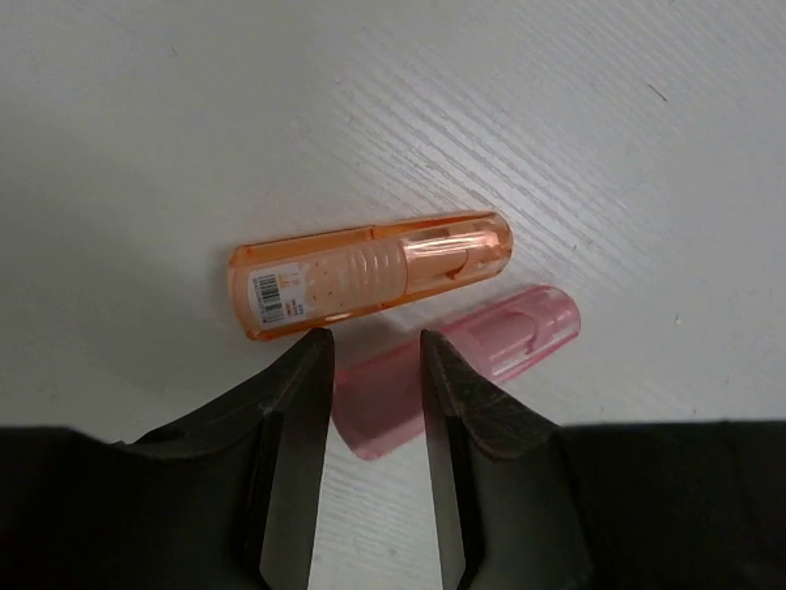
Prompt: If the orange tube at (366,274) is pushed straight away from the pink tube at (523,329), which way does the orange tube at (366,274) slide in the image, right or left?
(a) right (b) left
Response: (b)

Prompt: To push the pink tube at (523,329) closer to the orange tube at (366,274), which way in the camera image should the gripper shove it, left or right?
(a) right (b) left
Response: (b)

